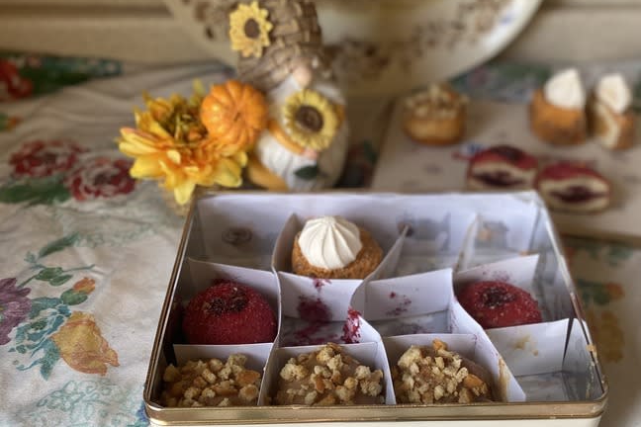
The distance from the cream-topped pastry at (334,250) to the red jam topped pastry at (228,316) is 9 cm.
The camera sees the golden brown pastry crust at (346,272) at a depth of 74 cm.
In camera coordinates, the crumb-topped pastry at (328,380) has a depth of 66 cm.
